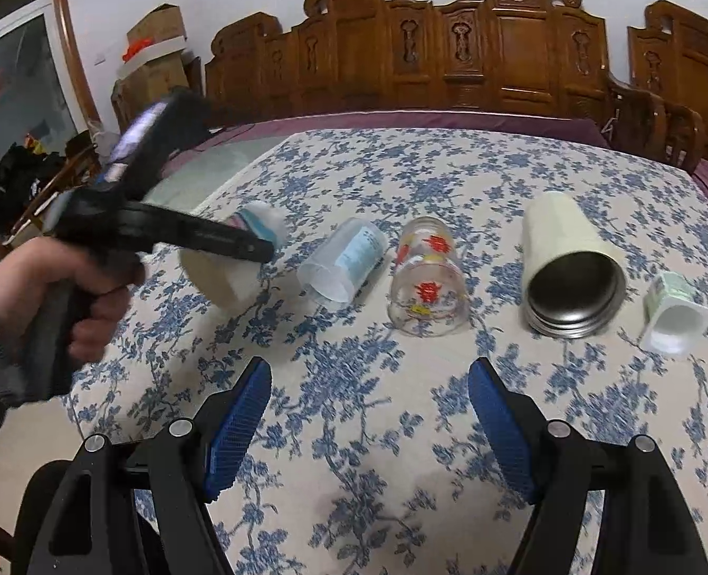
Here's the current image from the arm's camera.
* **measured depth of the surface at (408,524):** 16.7 cm.
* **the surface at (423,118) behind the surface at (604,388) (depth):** 86.6 cm.
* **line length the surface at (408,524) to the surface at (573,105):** 135.2 cm.
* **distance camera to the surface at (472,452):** 19.3 cm.
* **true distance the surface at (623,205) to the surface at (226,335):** 55.6 cm.
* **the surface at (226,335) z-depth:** 31.8 cm.
